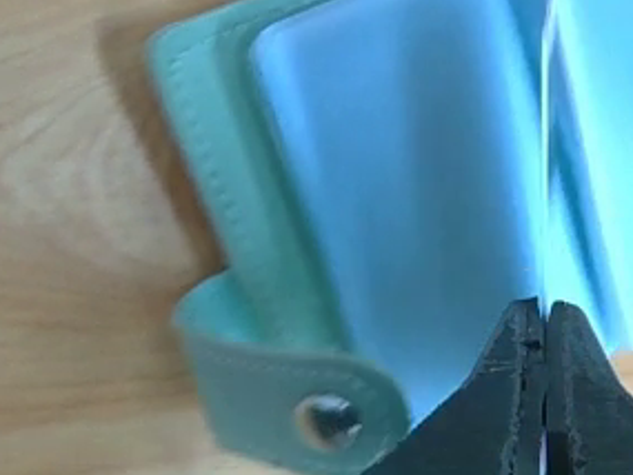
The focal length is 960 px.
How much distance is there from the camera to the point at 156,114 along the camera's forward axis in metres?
0.165

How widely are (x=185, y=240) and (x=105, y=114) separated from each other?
2.4 cm

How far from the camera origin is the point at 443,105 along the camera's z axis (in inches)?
6.98

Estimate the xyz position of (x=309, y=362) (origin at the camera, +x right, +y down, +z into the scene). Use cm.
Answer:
(0.0, 1.8, 13.9)

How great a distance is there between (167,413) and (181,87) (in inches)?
2.12

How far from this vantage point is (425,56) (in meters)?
0.175

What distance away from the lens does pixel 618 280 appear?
204 millimetres

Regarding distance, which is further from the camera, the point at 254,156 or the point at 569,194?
the point at 569,194

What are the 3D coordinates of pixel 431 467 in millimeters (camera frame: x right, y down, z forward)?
(10, 20, 84)

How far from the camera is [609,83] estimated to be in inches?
7.83

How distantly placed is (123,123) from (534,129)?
7.7cm

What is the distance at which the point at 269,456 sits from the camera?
0.155 m

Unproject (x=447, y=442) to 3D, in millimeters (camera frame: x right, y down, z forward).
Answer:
(12, 19, 90)

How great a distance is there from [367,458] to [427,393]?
0.136 ft

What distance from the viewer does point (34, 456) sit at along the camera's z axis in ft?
0.525

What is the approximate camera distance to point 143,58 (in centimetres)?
16.4

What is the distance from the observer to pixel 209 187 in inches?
6.45

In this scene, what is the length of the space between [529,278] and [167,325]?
0.069m
